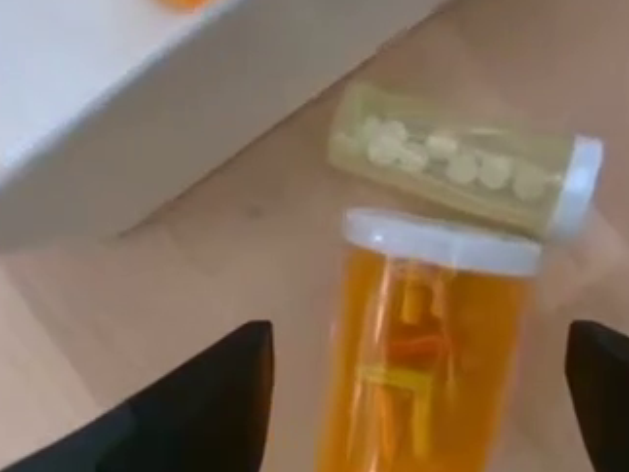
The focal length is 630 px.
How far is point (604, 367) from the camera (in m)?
0.094
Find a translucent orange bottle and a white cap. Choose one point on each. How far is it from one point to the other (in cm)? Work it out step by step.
Translucent orange bottle: pixel (439, 275), depth ≈ 12.7 cm
White cap: pixel (573, 207), depth ≈ 14.3 cm
Difference in the image plane ≈ 3.5 cm
Depth difference = 14.3 − 12.7 = 1.6 cm
Total distance = √(difference in the image plane² + depth difference²) = √(3.5² + 1.6²) = 3.8 cm
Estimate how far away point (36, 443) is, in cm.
18.1
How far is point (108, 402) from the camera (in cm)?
17.8
